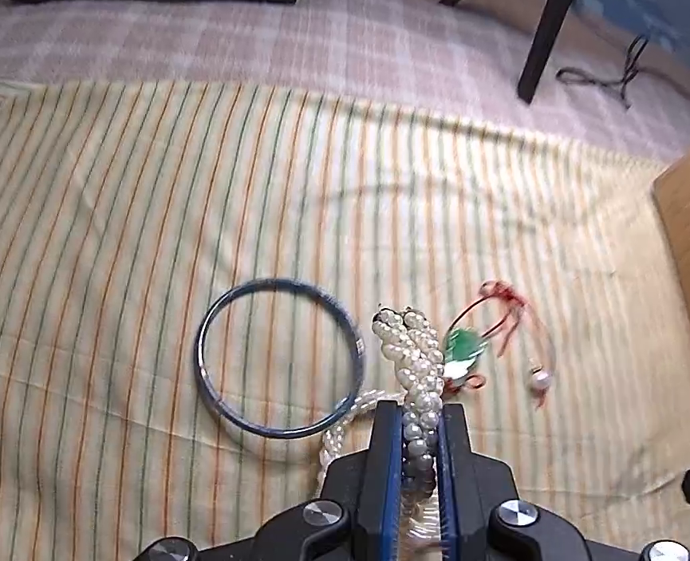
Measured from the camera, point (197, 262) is 0.211 m away.
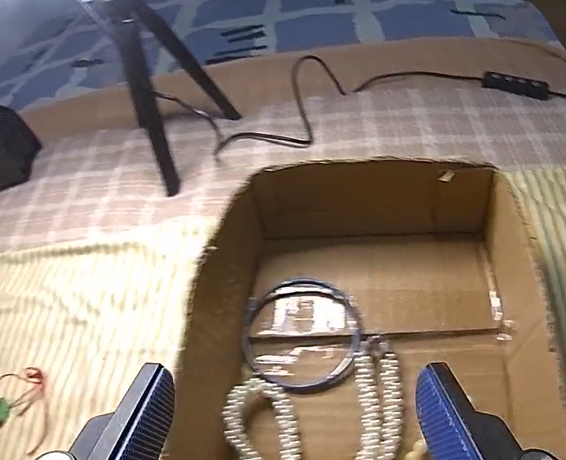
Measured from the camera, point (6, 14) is 0.840 m away.
